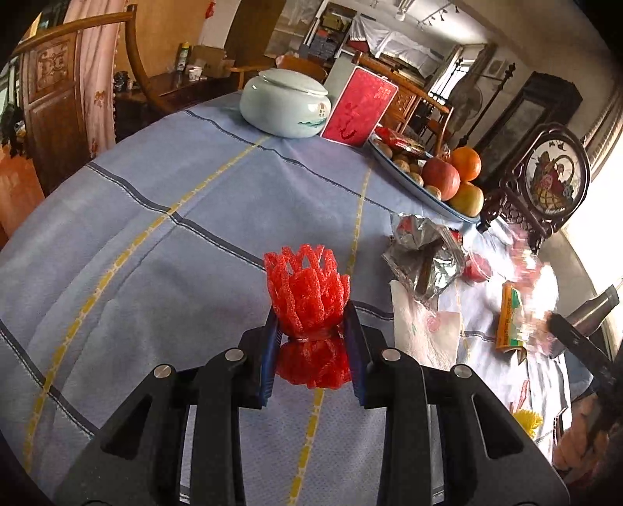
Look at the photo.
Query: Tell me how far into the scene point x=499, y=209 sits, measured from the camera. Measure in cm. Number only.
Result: 40.4
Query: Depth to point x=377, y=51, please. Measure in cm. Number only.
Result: 344.7
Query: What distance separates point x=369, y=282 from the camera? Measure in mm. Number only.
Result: 205
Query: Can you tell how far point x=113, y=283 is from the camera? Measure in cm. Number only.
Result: 11.4
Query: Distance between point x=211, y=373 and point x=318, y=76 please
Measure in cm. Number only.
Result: 153.0
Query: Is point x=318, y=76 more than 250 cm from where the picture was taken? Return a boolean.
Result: false
